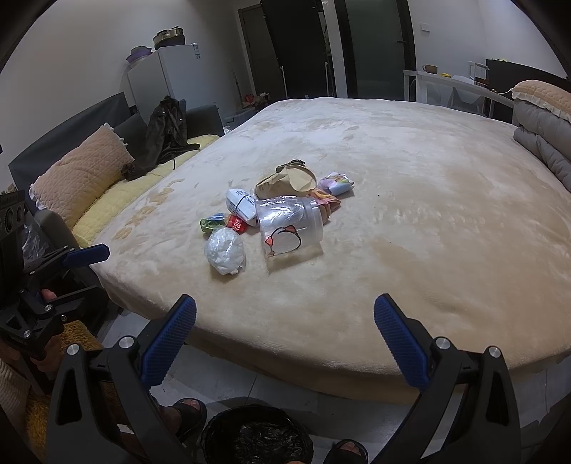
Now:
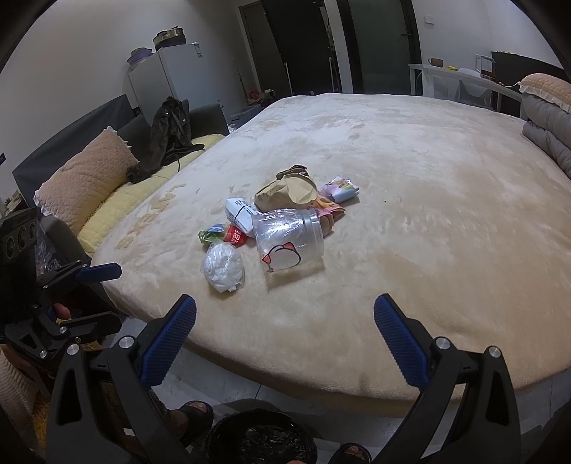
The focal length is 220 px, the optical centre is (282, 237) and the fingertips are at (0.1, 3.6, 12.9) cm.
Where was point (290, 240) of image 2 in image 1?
[292, 223]
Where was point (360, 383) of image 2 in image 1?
[361, 358]
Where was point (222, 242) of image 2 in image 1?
[225, 227]
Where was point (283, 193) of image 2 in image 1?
[285, 182]
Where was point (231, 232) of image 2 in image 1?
[232, 220]
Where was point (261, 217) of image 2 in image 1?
[264, 202]
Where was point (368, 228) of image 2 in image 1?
[362, 219]
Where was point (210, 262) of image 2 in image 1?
[213, 245]
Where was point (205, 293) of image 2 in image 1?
[206, 278]
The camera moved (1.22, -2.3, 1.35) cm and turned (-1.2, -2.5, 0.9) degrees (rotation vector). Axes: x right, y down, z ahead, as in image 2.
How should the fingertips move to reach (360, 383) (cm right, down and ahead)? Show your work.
Same point in image 1: (361, 358)
Lens distortion: too large to triangulate
Depth by eye ≈ 15.2 cm
Right of the camera ≈ 6.8 cm
Down from the camera ≈ 12.8 cm
From the fingertips = (right, down, depth) - fingertips = (6.8, 12.8, 15.2) - (0.1, 3.6, 12.9) = (6.7, 9.2, 2.3) cm
Would closing now pinch that exact spot? no
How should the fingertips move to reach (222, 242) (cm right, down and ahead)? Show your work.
Same point in image 1: (225, 227)
Lens distortion: small
Corrected for the turn = (225, 227) rotated by (1.2, 2.5, -0.9) degrees = (235, 223)
Shift in y = 223 - 242 = -19 px
Pixels from centre = 223 - 237 = -14 px
Depth = (focal length · move down - pixels from centre · move ahead) / shift = (220 · (-2.3) - (-14) · 1.35) / (-19) = (-506 - (-18.9)) / (-19) = -487.1 / (-19) = 25.6 cm
Right of the camera ≈ -7.2 cm
Down from the camera ≈ 0.7 cm
From the fingertips = (right, down, depth) - fingertips = (-7.2, 0.7, 25.6) - (0.1, 3.6, 12.9) = (-7.3, -2.9, 12.7) cm
Would closing now pinch that exact spot? no
